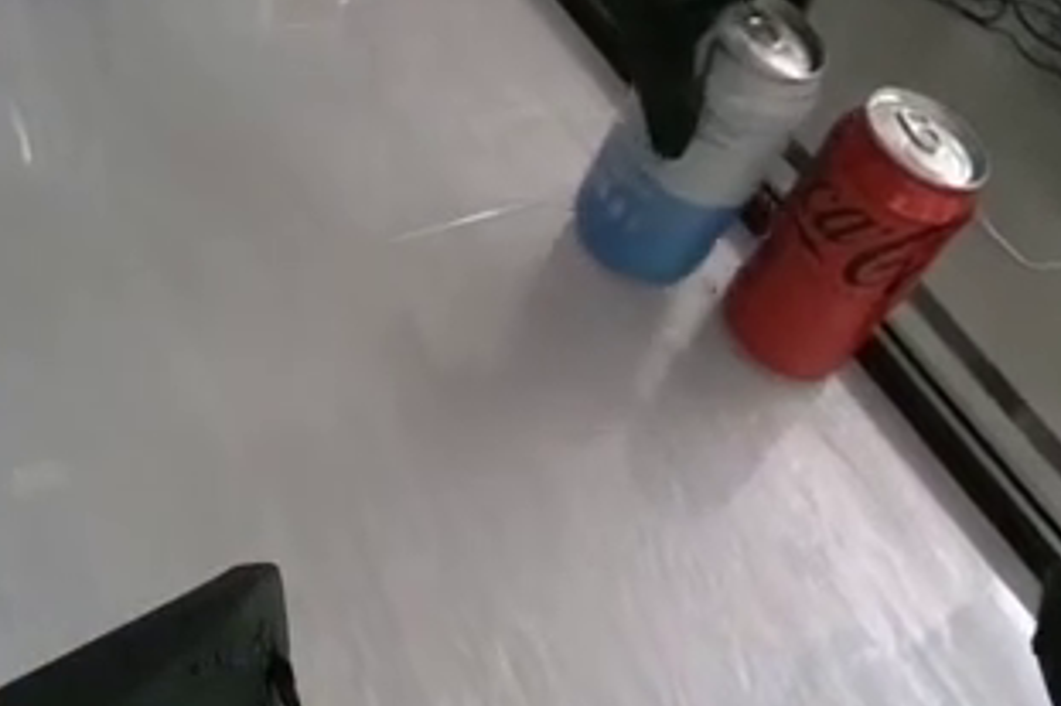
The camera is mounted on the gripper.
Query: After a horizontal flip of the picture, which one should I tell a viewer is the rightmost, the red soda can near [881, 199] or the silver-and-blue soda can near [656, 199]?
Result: the silver-and-blue soda can
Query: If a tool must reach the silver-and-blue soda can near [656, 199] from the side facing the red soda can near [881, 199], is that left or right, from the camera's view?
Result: right
